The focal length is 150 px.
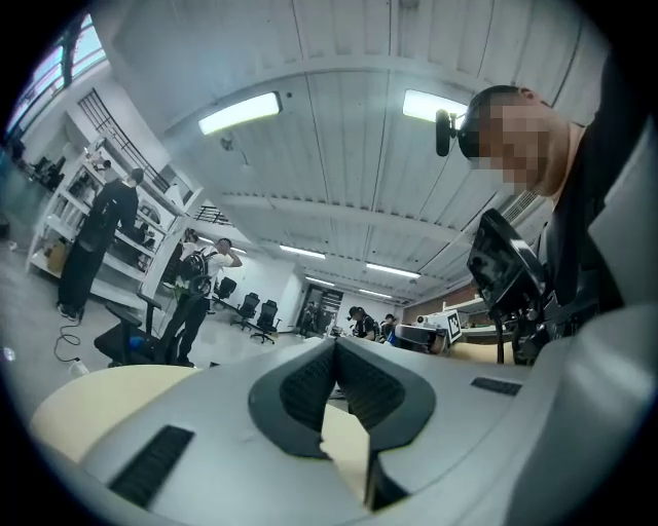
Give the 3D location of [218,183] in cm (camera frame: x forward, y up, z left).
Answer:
(261.5, 161.7, 234.2)

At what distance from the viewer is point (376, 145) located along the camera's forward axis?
1.385 meters

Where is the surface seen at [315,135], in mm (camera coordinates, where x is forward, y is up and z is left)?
(1445, 1402, 179)

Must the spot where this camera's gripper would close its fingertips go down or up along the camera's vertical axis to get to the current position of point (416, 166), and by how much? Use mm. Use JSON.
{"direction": "up", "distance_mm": 1104}

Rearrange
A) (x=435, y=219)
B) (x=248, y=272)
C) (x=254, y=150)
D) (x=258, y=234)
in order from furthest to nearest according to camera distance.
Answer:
1. (x=248, y=272)
2. (x=258, y=234)
3. (x=435, y=219)
4. (x=254, y=150)

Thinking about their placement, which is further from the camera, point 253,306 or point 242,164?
point 253,306

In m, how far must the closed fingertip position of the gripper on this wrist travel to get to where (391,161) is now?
1.943

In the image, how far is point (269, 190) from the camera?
8.325 feet

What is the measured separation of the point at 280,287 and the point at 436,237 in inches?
169.47

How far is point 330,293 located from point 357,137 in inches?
178.44

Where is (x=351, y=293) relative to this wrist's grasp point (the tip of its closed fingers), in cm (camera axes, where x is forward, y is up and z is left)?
(501.3, -103.7, -65.8)

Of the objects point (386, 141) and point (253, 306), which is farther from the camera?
point (253, 306)

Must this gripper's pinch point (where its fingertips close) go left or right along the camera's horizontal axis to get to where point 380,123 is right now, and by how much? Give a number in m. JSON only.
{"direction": "right", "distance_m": 0.466}

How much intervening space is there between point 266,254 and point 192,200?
2.805 metres

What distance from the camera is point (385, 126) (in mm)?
1175

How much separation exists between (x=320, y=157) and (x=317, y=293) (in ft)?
14.082

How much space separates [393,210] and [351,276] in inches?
121.72

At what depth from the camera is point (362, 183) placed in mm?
1922

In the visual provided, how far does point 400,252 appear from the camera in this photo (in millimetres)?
3214

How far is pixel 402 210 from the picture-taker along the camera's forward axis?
2.125 meters

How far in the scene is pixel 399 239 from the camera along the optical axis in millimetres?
2823

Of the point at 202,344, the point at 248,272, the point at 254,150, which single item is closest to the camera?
the point at 254,150

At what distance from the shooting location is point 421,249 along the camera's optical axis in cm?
286.4

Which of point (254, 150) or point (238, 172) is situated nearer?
point (254, 150)

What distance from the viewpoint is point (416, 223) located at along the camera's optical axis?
2169mm

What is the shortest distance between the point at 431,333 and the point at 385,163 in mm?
1844

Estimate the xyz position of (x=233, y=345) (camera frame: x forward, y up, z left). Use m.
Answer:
(2.981, -1.961, 2.244)
